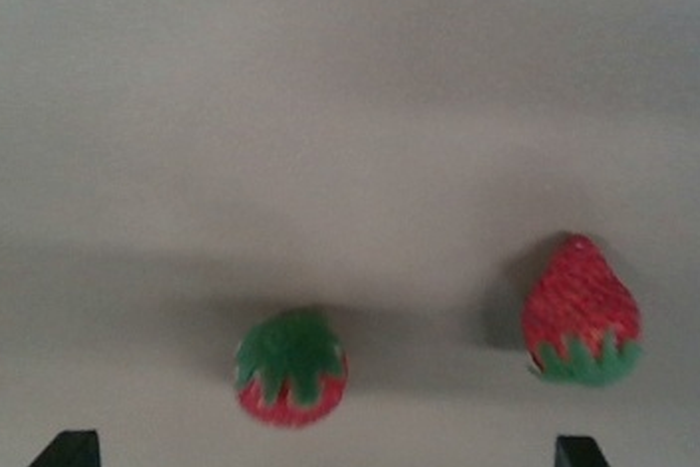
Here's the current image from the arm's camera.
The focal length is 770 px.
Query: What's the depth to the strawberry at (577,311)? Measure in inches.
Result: 7.7 inches.
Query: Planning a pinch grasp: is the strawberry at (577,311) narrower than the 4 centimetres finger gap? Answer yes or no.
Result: Yes.
